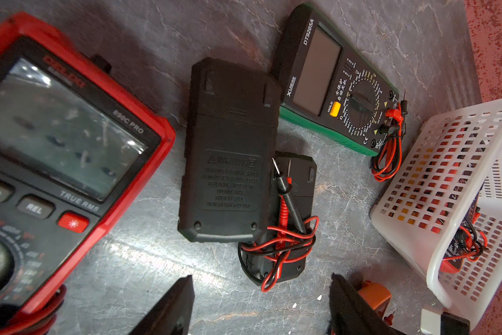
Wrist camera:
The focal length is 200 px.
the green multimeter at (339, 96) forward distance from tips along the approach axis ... 14.5 cm
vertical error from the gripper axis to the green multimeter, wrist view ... up by 6.0 cm
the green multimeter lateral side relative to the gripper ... right
